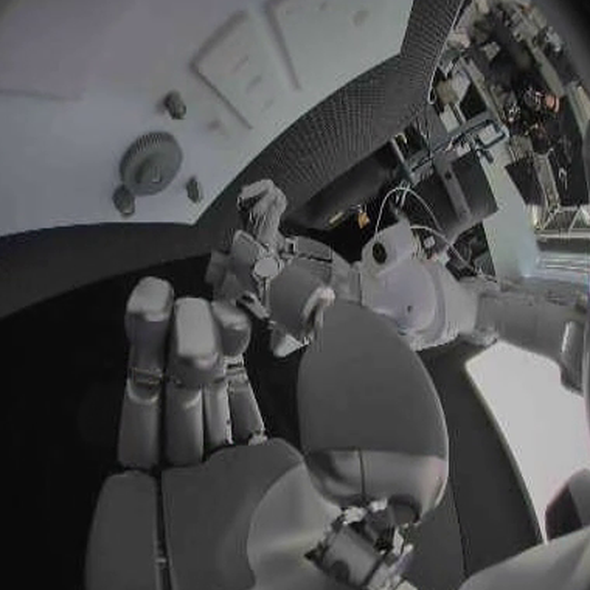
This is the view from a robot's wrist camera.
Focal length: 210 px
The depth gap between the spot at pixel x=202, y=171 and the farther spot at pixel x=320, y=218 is 1.311 metres.
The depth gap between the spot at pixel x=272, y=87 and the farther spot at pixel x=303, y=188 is 0.379 metres.
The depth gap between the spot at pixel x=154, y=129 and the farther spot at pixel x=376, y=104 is 0.196 metres.
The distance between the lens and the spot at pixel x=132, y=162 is 0.130 metres.
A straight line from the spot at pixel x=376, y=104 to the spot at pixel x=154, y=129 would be 0.377 metres long.
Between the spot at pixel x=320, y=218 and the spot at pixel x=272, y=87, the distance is 1.414 metres.
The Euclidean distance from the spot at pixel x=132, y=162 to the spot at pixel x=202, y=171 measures 0.107 metres.
